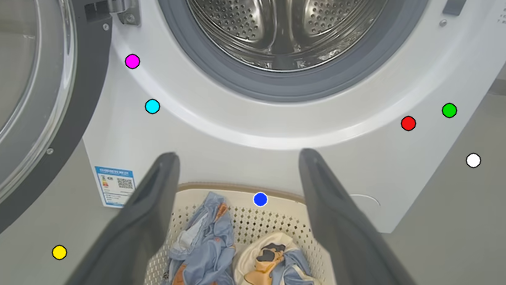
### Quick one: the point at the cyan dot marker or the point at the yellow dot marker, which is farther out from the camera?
point at the yellow dot marker

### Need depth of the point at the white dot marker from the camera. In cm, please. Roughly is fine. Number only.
86

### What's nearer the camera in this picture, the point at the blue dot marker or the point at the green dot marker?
point at the green dot marker

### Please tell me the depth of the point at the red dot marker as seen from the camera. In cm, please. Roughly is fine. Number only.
43

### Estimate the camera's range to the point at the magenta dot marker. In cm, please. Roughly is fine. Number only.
39

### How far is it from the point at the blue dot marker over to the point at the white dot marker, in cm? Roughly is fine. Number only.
69

